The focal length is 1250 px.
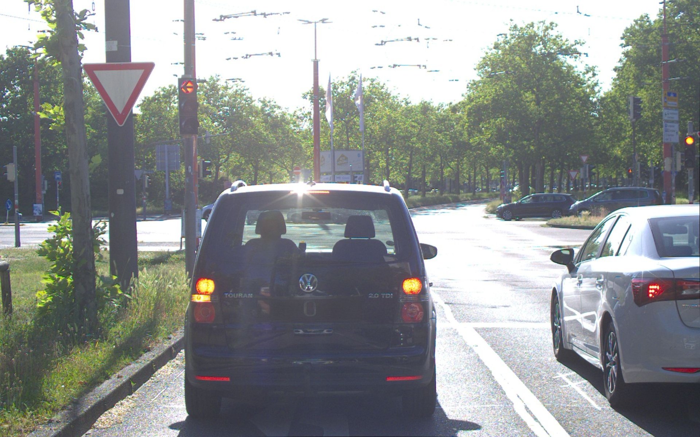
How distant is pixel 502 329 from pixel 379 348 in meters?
6.87

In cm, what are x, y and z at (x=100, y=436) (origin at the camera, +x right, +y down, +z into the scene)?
(-158, 142, 800)

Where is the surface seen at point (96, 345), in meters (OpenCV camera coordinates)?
(-2.27, 1.18, 11.31)

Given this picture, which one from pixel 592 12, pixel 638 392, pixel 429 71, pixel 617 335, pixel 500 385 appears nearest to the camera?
pixel 638 392

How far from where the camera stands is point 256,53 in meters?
32.6

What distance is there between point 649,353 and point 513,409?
3.27ft

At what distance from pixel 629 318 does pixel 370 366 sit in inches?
79.3

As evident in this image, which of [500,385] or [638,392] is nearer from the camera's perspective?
[638,392]

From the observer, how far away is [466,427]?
8433 millimetres

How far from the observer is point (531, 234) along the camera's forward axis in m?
45.7

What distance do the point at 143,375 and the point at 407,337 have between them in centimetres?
283

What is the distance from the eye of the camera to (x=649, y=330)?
8.39 m

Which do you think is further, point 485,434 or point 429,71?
point 429,71

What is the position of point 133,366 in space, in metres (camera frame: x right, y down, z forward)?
(-1.78, 1.26, 10.37)

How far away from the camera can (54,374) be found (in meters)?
9.40

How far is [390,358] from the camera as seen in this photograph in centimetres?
799

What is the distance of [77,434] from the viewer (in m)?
7.61

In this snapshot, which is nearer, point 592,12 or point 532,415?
point 532,415

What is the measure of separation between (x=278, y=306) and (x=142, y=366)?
3.11 metres

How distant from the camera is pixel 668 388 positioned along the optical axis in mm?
8264

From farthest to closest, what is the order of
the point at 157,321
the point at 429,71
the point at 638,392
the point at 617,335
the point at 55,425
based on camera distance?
the point at 429,71
the point at 157,321
the point at 617,335
the point at 638,392
the point at 55,425

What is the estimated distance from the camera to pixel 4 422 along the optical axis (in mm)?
7642

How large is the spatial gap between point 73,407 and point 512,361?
4854 millimetres
